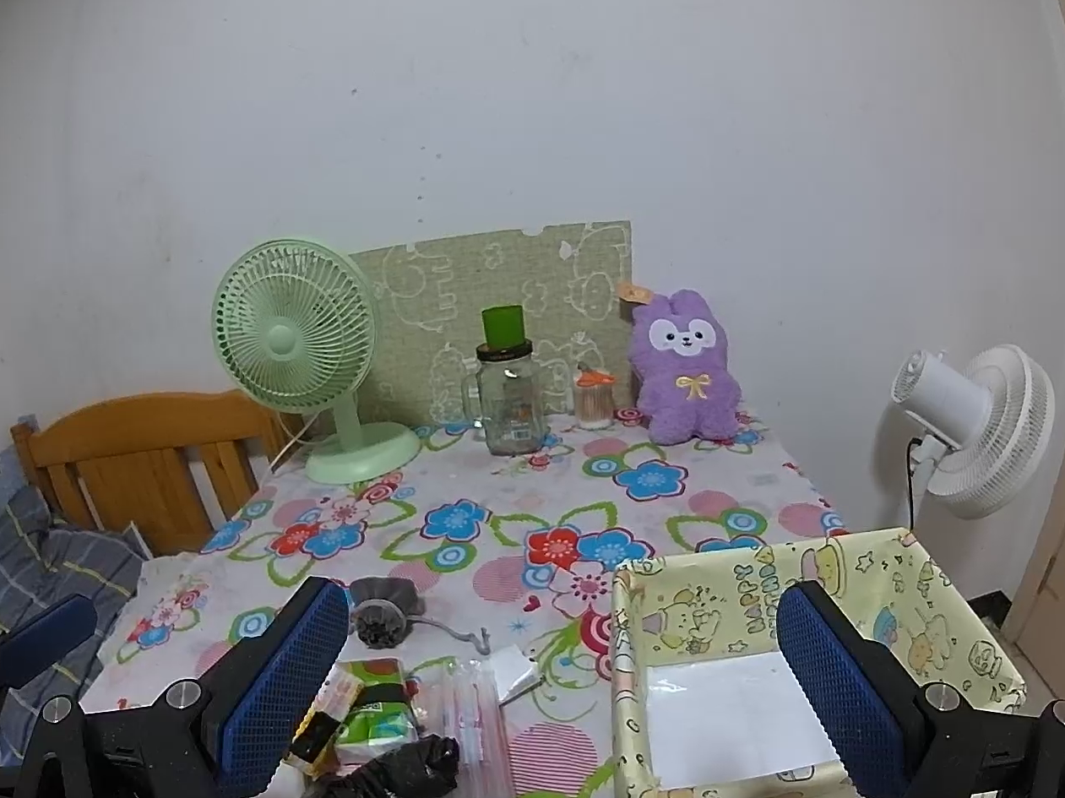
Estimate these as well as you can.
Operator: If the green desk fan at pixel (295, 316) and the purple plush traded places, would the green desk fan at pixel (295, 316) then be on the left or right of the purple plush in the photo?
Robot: right
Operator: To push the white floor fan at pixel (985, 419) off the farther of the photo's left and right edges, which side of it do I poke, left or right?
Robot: right
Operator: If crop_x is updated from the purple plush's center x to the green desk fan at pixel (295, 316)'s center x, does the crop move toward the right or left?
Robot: left
